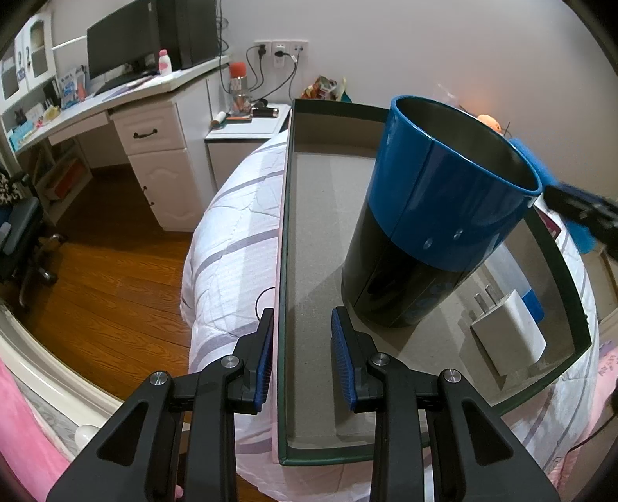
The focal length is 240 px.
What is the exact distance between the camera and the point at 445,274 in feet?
0.27

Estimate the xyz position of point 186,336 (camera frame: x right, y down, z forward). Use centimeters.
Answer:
(-45.0, 31.6, 76.6)

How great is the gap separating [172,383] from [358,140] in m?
0.27

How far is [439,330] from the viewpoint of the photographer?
0.444 ft

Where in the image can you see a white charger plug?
(508, 328)

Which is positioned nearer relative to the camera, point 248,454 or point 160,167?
point 248,454

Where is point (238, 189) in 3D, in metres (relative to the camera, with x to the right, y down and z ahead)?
(-0.063, -0.055, 0.207)

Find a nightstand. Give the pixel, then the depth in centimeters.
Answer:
(245,125), 85.8 centimeters

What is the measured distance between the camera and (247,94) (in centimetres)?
87.9

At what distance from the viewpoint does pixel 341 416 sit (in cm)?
10.4

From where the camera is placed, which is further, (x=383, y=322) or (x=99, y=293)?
(x=99, y=293)

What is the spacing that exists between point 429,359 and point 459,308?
47mm

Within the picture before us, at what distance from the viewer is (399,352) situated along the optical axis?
0.416 ft

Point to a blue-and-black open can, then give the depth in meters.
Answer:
(434, 215), 0.066 meters

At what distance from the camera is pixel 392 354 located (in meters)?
0.13

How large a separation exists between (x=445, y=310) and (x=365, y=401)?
4.43 inches

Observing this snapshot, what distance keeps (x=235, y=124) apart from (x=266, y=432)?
1018 millimetres

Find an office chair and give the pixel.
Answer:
[19,239]

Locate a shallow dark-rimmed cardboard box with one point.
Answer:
[287,250]

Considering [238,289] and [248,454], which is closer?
[248,454]

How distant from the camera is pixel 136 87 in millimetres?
513

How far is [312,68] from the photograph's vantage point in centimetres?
86.5
